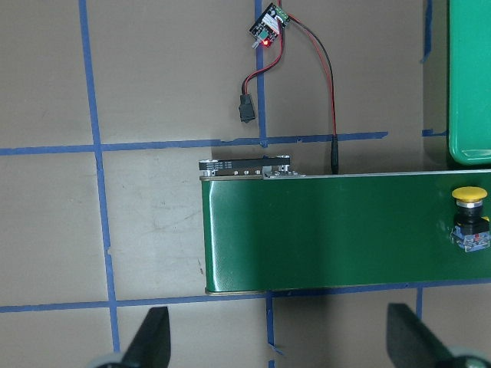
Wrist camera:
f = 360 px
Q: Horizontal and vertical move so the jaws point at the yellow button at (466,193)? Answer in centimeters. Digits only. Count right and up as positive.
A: 27.1, 1.2
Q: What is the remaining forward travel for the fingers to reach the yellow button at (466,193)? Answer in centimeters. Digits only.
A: 31.0
